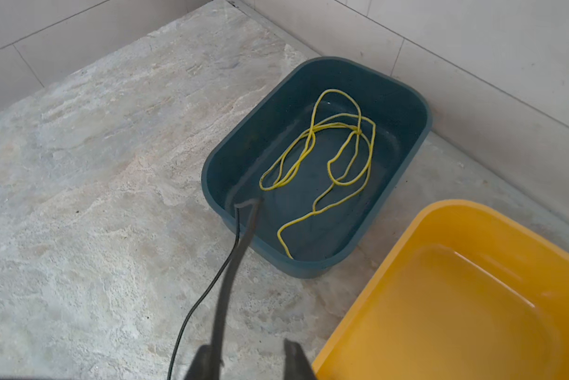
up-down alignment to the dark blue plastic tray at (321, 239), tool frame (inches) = 4.5 down
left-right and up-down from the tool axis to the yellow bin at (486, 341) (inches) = 8.3 right and 6.0 down
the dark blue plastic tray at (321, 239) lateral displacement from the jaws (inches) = 3.1 right
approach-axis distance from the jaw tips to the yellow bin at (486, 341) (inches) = 4.9
